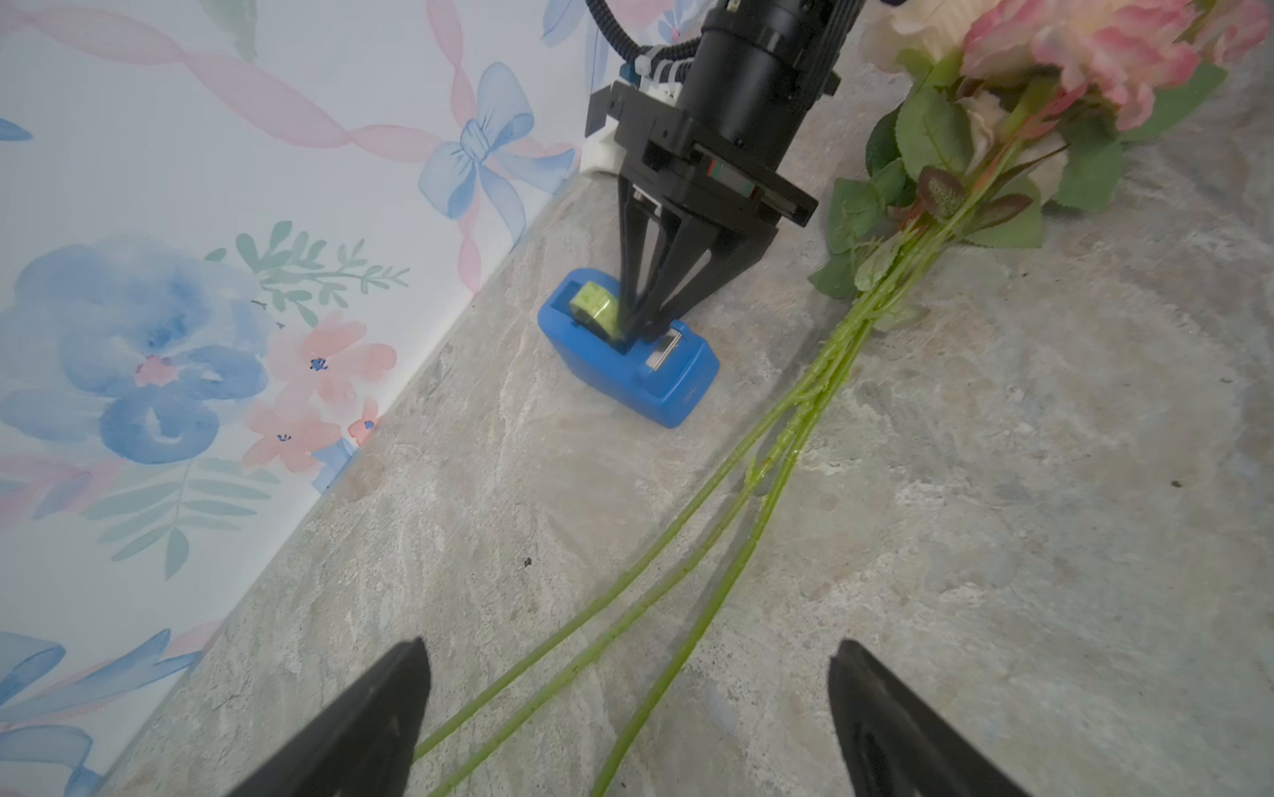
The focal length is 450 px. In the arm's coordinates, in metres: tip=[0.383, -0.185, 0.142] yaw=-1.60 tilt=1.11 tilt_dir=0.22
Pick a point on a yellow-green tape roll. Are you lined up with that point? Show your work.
Yellow-green tape roll: pixel (592, 303)
Spot straight below the gripper: (764, 686)
Offset right in the picture ≈ -0.057 m
Offset up in the picture ≈ 0.184 m
Picture right, in the arm's axes = (cos(yaw), sin(yaw)) = (cos(-1.60), sin(-1.60)) = (-0.029, -1.000)
Picture up, in the arm's axes = (-sin(yaw), cos(yaw)) = (1.000, -0.029)
Move = offset right · picture right + offset up · picture up = -0.057 · (-0.029, -1.000) + 0.184 · (1.000, -0.029) = (0.186, 0.052) m
New position = tip + move = (0.383, -0.185) + (0.186, 0.052) = (0.569, -0.133) m
Distance to move = √(0.186² + 0.052²) = 0.193 m
Lined up (within 0.02 m)? 0.193 ≥ 0.02, so no
